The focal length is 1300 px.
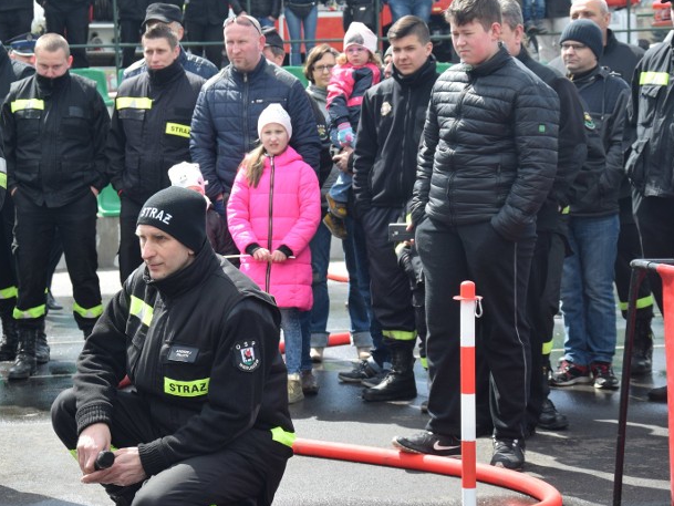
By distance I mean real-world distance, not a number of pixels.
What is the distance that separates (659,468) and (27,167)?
4594mm

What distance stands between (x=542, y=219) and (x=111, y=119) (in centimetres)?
331

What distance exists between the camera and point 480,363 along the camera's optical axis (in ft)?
23.0

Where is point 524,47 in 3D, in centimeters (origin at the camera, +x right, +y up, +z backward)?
(104, 115, -731)

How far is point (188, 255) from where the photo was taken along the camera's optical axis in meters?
4.81

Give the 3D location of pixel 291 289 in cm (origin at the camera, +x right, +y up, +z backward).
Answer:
(-28, -22, -796)

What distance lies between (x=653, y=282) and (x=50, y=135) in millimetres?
4035

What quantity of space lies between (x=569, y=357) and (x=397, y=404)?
1268 mm

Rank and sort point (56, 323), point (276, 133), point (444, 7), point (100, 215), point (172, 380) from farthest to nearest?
point (444, 7) → point (100, 215) → point (56, 323) → point (276, 133) → point (172, 380)

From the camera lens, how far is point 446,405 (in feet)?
22.1

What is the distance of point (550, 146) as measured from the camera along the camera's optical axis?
6.43 meters

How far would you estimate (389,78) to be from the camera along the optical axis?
26.3ft

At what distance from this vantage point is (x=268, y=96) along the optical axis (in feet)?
27.3

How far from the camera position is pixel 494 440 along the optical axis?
678cm

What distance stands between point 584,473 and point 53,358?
4392 millimetres

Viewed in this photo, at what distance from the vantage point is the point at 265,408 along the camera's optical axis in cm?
477

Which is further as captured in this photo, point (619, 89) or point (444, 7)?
point (444, 7)

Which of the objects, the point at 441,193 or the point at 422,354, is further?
the point at 422,354

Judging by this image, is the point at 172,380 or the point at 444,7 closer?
the point at 172,380

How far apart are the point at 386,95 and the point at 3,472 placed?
315 cm

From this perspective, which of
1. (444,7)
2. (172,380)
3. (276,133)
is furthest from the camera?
(444,7)

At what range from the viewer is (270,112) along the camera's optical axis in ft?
26.1

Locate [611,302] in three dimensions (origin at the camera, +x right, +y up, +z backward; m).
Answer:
(1.76, -0.32, -8.43)
